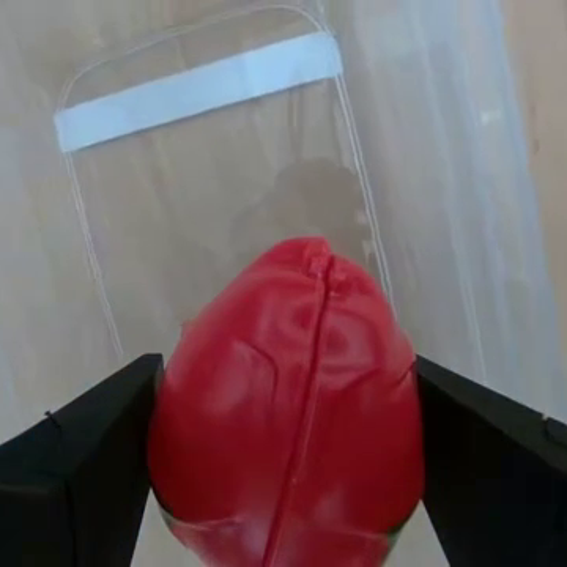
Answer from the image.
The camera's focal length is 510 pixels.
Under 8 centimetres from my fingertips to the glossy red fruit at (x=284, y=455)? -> Yes
